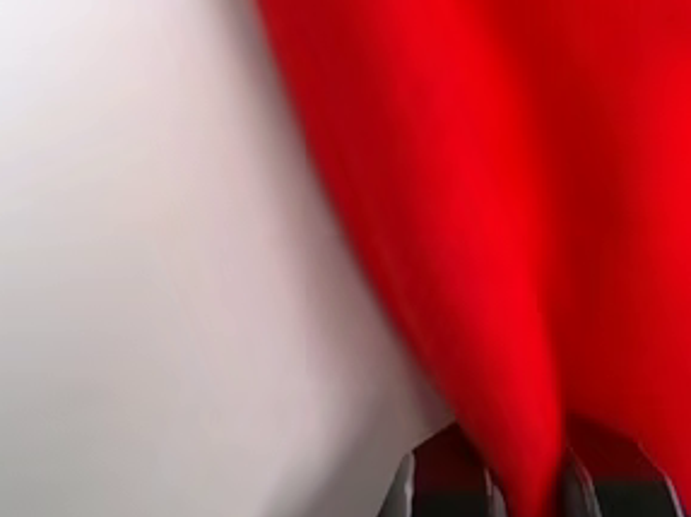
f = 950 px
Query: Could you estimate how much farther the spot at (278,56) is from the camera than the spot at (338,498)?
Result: 22 millimeters
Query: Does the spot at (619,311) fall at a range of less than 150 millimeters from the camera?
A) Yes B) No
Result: A) Yes
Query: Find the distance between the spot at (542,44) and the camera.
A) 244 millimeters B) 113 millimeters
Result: B) 113 millimeters
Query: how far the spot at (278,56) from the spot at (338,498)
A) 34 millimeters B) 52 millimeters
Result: B) 52 millimeters
